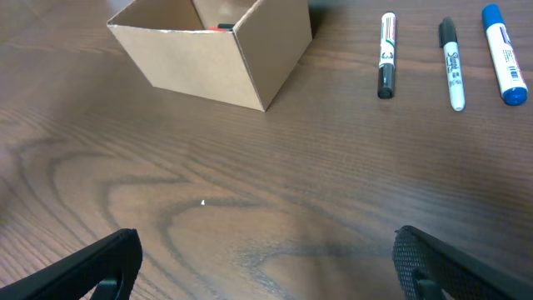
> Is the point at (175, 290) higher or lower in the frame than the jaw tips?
Lower.
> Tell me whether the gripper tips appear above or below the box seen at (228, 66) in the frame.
Below.
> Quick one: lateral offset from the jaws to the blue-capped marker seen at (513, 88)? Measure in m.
0.202 m right.
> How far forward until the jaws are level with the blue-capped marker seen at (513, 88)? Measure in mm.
148 mm.
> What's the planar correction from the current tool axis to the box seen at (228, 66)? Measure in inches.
1.4 in left / 1.4 in up.
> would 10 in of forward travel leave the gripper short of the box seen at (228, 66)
No.
